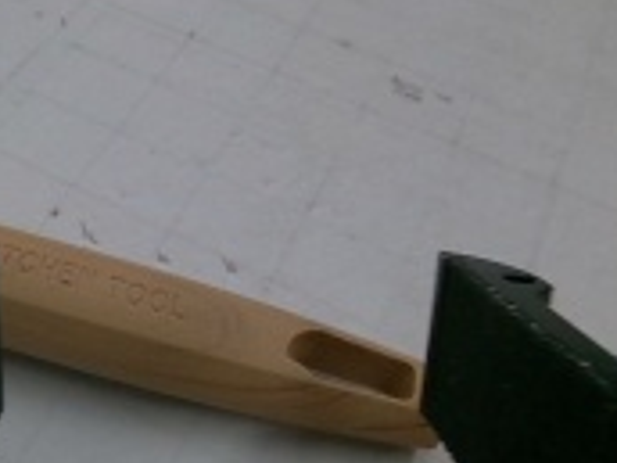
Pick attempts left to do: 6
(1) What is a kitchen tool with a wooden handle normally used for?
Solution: It is normally used for preparing, stirring or serving food.
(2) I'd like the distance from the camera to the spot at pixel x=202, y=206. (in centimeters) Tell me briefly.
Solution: Estimated at 16.8 centimetres.
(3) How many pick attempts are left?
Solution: 6 pick attempts.
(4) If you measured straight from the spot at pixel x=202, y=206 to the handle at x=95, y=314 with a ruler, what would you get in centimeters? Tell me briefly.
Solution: roughly 4.7 centimetres
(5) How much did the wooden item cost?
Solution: The photo can't show its price.
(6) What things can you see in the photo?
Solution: A wooden handle with a slot near its end and dark gripper parts, over a pale surface with faint grid lines and small marks.
